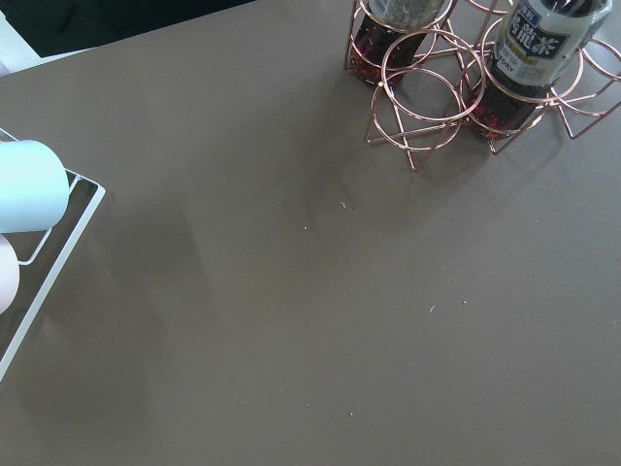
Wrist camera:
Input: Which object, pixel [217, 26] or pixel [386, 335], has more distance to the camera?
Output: pixel [217, 26]
